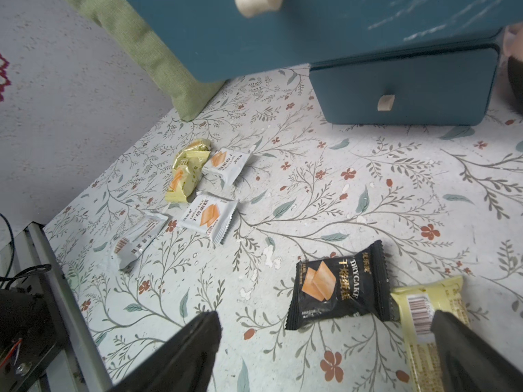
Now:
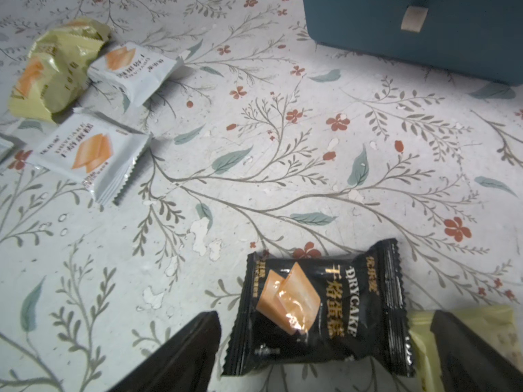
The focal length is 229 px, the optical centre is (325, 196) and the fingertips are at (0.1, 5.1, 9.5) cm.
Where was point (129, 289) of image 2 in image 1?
[232, 290]
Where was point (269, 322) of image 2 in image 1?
[309, 296]
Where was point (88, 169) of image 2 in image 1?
[208, 225]
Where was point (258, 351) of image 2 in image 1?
[304, 312]
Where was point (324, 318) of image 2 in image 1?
[338, 289]
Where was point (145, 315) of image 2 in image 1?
[242, 304]
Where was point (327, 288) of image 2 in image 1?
[340, 272]
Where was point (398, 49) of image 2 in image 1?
[384, 118]
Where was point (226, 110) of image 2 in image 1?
[279, 178]
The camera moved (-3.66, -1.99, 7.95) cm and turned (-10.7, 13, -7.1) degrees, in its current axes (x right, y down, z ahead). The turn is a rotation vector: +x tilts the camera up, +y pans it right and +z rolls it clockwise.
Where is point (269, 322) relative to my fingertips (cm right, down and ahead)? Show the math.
In image 1: (309, 296)
Lens distortion: small
Corrected for the turn = (309, 296) rotated by (10.7, -13, 7.1) degrees = (248, 246)
Disparity in y = 246 − 322 = -76 px
Pixels from centre = 246 − 196 = 50 px
Depth = (focal length × move down − pixels from centre × move ahead) / disparity = (229 × (-1.99) − 50 × 7.95) / (-76) = (-455.71 − 397.5) / (-76) = -853.21 / (-76) = 11.2 cm
Right of the camera ≈ -2.7 cm
Down from the camera ≈ 5.8 cm
Offset = (right, down, depth) − fingertips = (-2.7, 5.8, 11.2) − (0.1, 5.1, 9.5) = (-2.8, 0.7, 1.7) cm
If I closed now, would that point be between the fingertips? maybe
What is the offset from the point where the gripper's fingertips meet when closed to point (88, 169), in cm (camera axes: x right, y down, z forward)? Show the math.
In image 1: (208, 225)
Lens distortion: small
Corrected for the turn = (208, 225) rotated by (10.7, -13, 7.1) degrees = (132, 163)
Disparity in x = 132 − 88 = 44 px
Pixels from centre = 132 − 325 = -193 px
Depth = (focal length × move right − pixels from centre × move ahead) / disparity = (229 × (-3.66) − (-193) × 7.95) / 44 = (-838.14 − (-1534.35)) / 44 = 696.21 / 44 = 15.8 cm
Right of the camera ≈ -16.4 cm
Down from the camera ≈ -1.7 cm
Offset = (right, down, depth) − fingertips = (-16.4, -1.7, 15.8) − (0.1, 5.1, 9.5) = (-16.5, -6.8, 6.3) cm
If I closed now, would that point be between the fingertips? no
